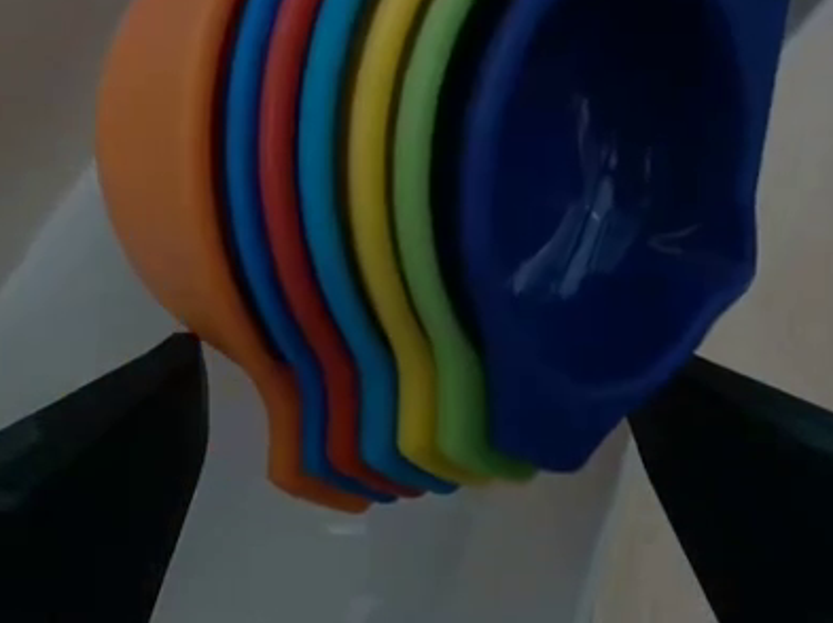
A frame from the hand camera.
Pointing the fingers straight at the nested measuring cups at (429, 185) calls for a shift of 0.4 centimetres left and 3.9 centimetres up.
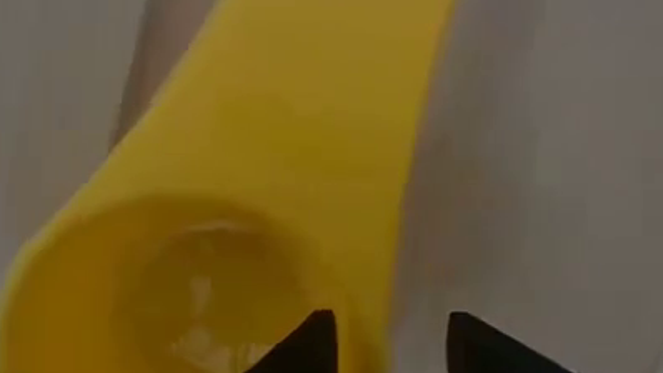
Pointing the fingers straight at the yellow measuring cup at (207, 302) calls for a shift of 3.9 centimetres left and 0.8 centimetres up.
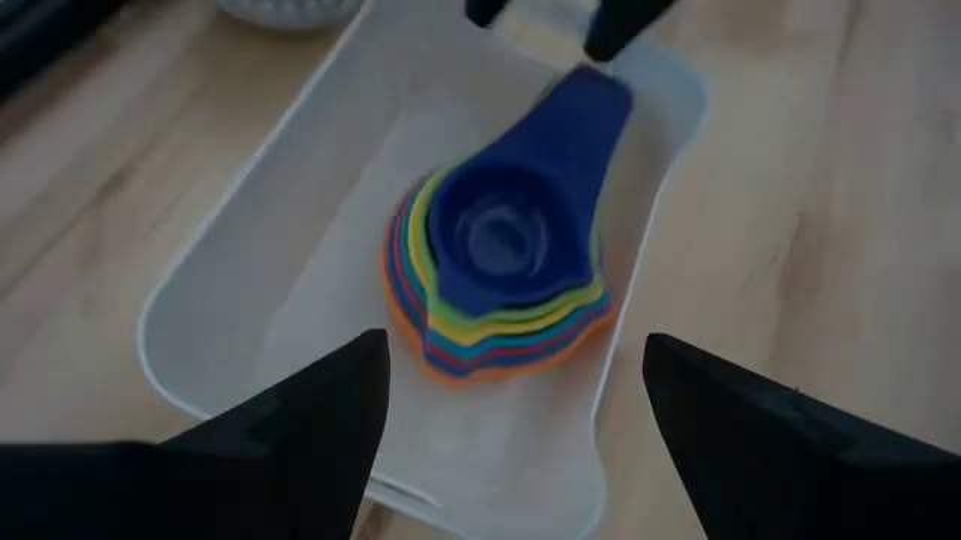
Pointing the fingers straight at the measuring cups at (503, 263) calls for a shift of 0.3 centimetres left and 0.2 centimetres up.
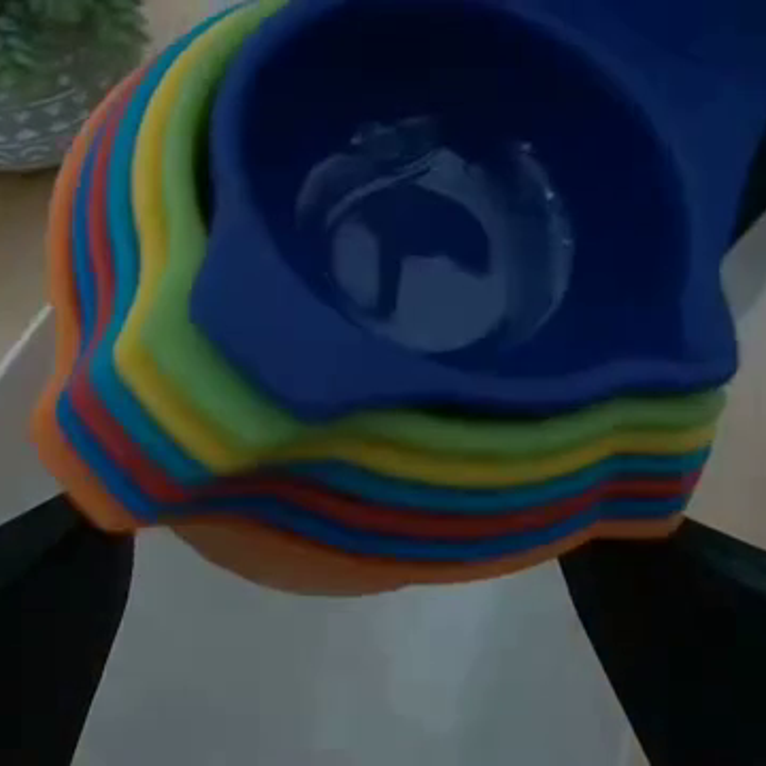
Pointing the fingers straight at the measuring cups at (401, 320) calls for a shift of 0.2 centimetres right and 3.5 centimetres up.
